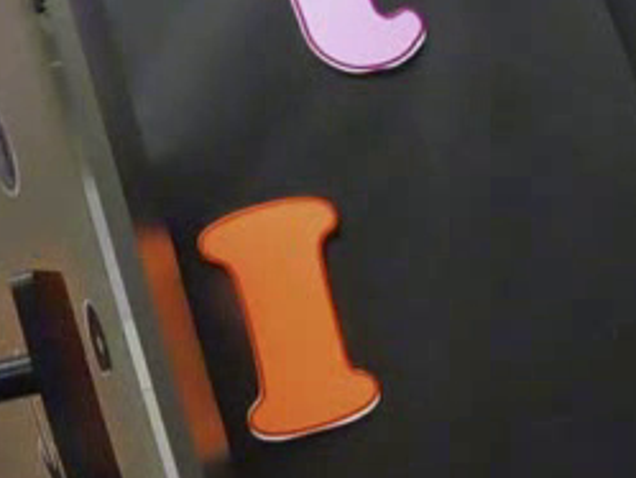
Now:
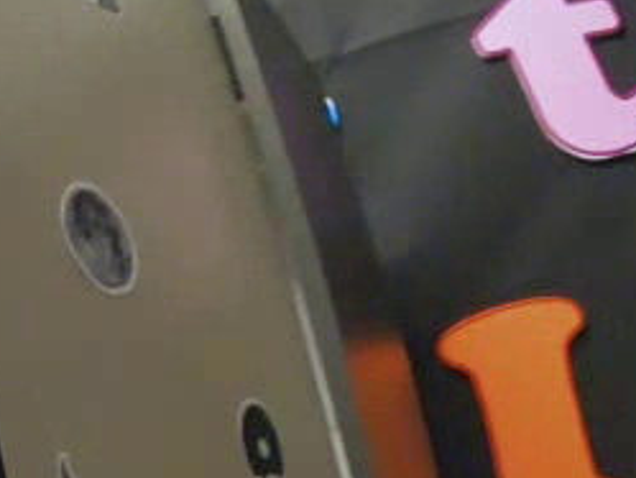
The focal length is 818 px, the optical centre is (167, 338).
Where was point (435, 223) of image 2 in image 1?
[197, 125]
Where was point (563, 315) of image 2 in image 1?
[318, 216]
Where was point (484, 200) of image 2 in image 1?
[244, 105]
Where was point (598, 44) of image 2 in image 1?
out of view
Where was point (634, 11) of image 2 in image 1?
out of view
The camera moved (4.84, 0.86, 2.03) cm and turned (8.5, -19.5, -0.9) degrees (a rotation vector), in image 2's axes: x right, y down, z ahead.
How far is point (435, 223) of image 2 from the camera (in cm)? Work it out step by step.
Match in image 1: (197, 125)
Lens distortion: too large to triangulate
Depth: about 87.6 cm
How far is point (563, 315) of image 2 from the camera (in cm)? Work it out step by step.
Match in image 1: (318, 216)
Lens distortion: too large to triangulate
Depth: about 80.6 cm
